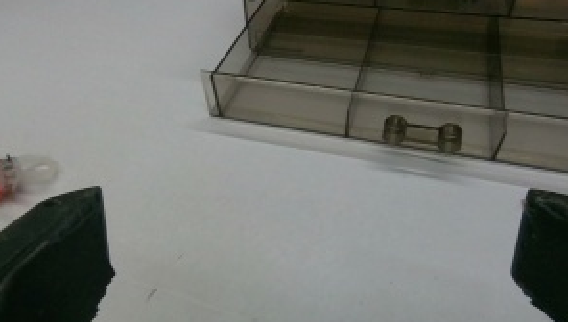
Estimate the camera's range to the spot at pixel (377, 23). In cm, please. Reply in plain English. 30.9 cm or so.
Camera distance of the spot at pixel (171, 77), in cm? Reply in plain English. I'd estimate 27.5 cm.
What's the depth of the spot at pixel (534, 115) in this frame, in cm? Reply in plain English. Maybe 17.9 cm.
how far is it the spot at pixel (217, 192) to the spot at pixel (79, 71)
In cm, please. Reply in plain English. Around 15.9 cm.
Depth of the spot at pixel (244, 238) from the viewer, in cm? Reply in plain English. It's roughly 17.9 cm from the lens.
The spot at pixel (217, 192): less than 14 cm from camera? Write 1 for yes and 0 for no. 0
I'd like the distance from the camera to the spot at pixel (79, 71). In cm, please. Reply in plain English. I'd estimate 28.5 cm.
